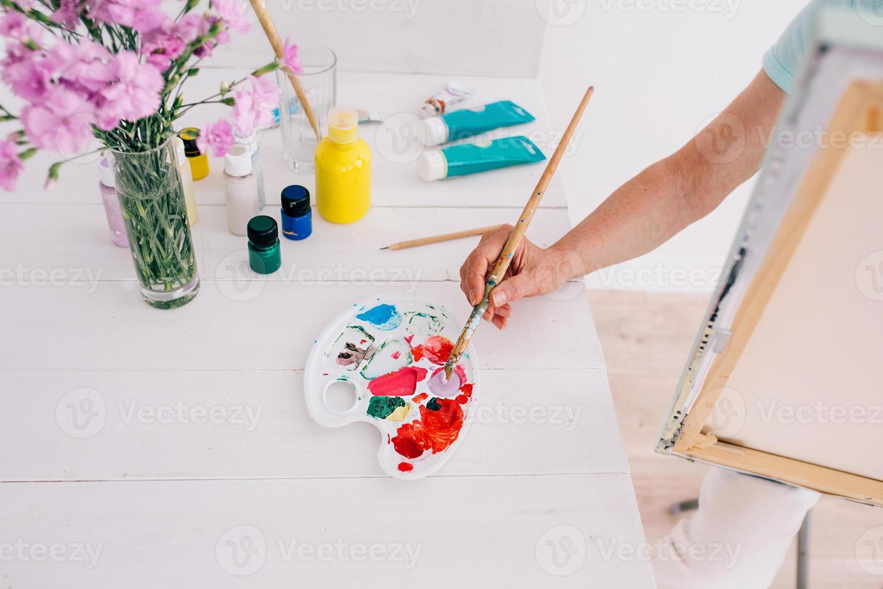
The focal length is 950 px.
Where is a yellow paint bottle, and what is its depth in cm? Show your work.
Location: (343, 169)
Opposite edges: (343, 107), (343, 222)
Size in pixels = 222 - 107 = 115 px
True size ~ 13.5 cm
Depth = focal length * true size / size in pixels = 950 * 13.5 / 115 = 111.5 cm
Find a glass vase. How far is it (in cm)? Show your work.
Location: (157, 225)
Opposite edges: (143, 152), (173, 308)
Size in pixels = sqrt((173 - 143)**2 + (308 - 152)**2) = 159 px
True size ~ 15.9 cm
Depth = focal length * true size / size in pixels = 950 * 15.9 / 159 = 95.0 cm
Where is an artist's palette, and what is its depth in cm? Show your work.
Location: (396, 379)
Opposite edges: (346, 311), (450, 455)
Size in pixels = sqrt((450 - 346)**2 + (455 - 311)**2) = 178 px
True size ~ 18.6 cm
Depth = focal length * true size / size in pixels = 950 * 18.6 / 178 = 99.3 cm
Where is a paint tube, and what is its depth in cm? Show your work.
Location: (477, 158)
Opposite edges: (417, 167), (539, 148)
Size in pixels = sqrt((539 - 417)**2 + (167 - 148)**2) = 123 px
True size ~ 15.9 cm
Depth = focal length * true size / size in pixels = 950 * 15.9 / 123 = 122.8 cm
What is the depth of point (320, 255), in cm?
111.5
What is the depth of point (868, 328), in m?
0.88
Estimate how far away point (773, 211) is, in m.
0.71
